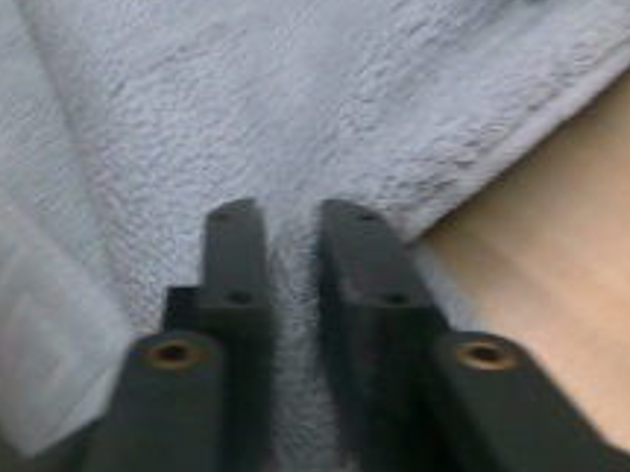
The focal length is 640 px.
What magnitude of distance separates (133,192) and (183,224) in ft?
0.058

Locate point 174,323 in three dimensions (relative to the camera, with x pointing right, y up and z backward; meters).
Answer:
(-0.018, -0.011, -0.079)

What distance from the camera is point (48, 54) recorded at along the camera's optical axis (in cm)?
17.7

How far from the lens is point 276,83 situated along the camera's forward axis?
16.2cm

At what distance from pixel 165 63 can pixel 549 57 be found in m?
0.091

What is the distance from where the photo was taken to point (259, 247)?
0.090 metres

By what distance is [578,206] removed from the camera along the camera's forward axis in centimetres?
16.5

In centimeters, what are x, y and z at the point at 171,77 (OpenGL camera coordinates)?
(-3.7, 4.1, -16.0)

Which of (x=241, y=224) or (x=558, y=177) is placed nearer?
(x=241, y=224)

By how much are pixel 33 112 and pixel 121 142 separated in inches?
2.03

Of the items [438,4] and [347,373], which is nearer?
[347,373]

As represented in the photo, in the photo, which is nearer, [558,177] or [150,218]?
[150,218]

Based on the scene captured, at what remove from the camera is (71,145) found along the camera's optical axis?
6.77 inches

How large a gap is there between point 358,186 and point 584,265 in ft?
0.219

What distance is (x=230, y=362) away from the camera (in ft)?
0.253

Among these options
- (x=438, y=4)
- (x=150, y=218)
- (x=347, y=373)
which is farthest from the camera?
(x=438, y=4)

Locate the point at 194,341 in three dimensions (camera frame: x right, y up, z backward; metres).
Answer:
(-0.014, -0.012, -0.071)

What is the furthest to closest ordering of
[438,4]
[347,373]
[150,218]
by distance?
[438,4] → [150,218] → [347,373]

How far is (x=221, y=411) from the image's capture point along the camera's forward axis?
6.1cm

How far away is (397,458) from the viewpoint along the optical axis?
7.7 cm

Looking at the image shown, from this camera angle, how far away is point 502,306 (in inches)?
5.84

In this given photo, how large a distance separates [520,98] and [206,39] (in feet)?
0.273

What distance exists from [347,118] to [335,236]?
0.053 m
